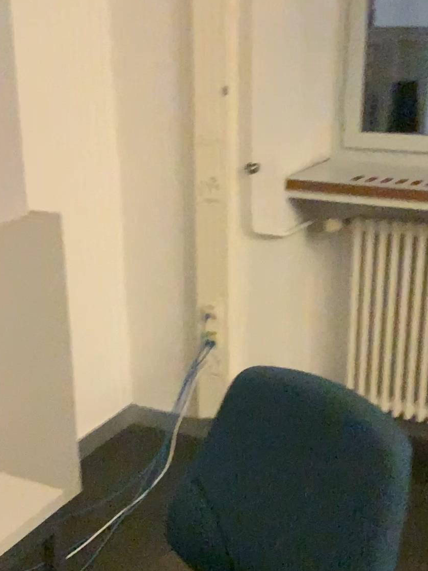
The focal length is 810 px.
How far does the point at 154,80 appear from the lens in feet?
9.12

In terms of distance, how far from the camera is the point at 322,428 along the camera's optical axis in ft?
3.63

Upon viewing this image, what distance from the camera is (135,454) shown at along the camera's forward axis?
2.93 metres

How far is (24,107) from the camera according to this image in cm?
250

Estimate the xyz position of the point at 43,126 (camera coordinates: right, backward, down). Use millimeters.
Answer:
(-536, -2610, -501)

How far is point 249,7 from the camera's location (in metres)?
2.54

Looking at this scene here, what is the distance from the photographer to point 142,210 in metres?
2.92

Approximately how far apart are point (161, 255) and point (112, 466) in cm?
77

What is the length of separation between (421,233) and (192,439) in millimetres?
1086

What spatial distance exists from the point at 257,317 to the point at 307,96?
0.81m

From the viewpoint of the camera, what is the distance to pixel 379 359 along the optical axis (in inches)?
117

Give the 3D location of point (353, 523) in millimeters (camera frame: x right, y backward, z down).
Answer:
(177, -1020, 304)

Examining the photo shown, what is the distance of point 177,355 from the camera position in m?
3.09

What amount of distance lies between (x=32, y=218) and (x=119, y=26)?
2.48 ft

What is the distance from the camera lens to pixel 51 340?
256cm

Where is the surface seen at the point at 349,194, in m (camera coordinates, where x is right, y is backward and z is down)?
(0.46, -2.73, -0.30)
